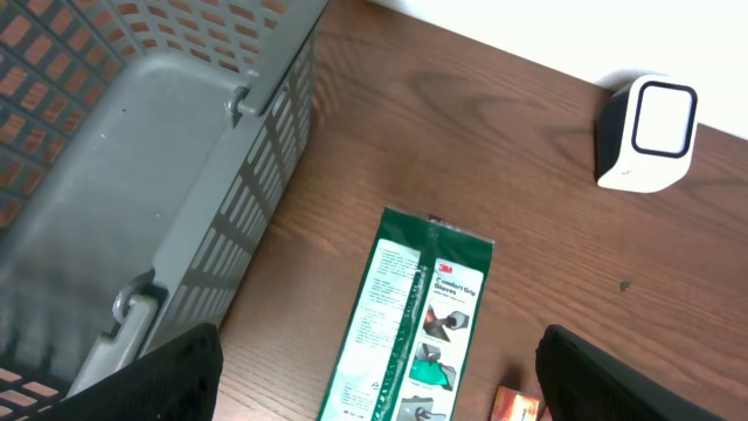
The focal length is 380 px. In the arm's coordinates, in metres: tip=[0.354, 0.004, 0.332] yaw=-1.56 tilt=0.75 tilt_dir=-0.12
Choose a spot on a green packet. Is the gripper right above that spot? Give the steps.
Green packet: at (399, 372)
Where the gripper would land: (339, 326)
Offset right in the picture ≈ 0.064 m
Offset up in the picture ≈ -0.047 m
Picture right, in the arm's axes = (cos(yaw), sin(yaw)) = (cos(-1.56), sin(-1.56)) = (0.011, -1.000)
Picture up, in the arm's axes = (-sin(yaw), cos(yaw)) = (1.000, 0.011)
Move = offset right * picture right + offset up * picture up = 0.064 * (0.011, -1.000) + (-0.047) * (1.000, 0.011) = (-0.046, -0.065) m
Goal = tip + move = (0.354, 0.004) + (-0.046, -0.065) = (0.308, -0.061) m
Distance to move = sqrt((-0.046)^2 + (-0.065)^2) = 0.080 m
Lined up (within 0.02 m)? 0.080 >= 0.02, so no
